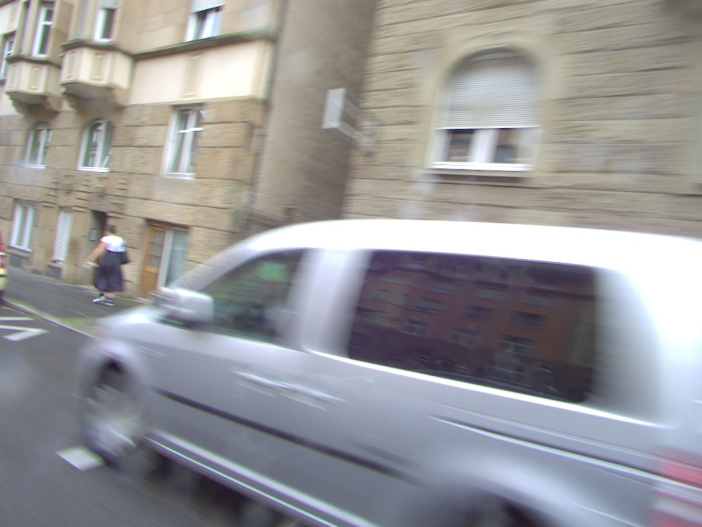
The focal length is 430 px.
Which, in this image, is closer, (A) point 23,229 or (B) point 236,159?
(B) point 236,159

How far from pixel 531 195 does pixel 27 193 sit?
641 inches

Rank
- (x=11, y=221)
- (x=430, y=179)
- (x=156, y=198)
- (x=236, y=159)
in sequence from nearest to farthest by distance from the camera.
1. (x=430, y=179)
2. (x=236, y=159)
3. (x=156, y=198)
4. (x=11, y=221)

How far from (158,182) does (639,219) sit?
1037 centimetres

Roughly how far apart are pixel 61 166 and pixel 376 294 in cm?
1547

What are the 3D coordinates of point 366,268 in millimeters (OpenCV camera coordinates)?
(81, 25, 2197)

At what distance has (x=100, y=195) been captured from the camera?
12.5 m

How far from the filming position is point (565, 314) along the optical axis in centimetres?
165

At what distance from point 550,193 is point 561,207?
248 millimetres

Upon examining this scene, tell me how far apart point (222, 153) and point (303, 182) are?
2.11 metres

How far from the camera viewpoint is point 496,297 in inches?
70.4

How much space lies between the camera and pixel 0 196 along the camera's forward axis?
54.3 feet

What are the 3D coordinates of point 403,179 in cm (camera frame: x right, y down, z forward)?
(89, -135, 725)

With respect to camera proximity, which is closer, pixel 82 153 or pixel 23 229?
pixel 82 153

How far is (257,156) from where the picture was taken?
9877mm

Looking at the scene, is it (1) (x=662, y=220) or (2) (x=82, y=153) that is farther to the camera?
(2) (x=82, y=153)

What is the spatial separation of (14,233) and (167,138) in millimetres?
8807

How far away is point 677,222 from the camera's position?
16.6 ft

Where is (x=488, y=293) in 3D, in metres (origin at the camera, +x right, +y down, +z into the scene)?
(0.59, 0.12, 1.83)

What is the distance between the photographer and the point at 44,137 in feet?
50.8

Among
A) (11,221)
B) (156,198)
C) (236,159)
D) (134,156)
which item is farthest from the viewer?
(11,221)

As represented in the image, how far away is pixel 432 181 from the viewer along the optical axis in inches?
272

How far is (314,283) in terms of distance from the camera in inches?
90.0
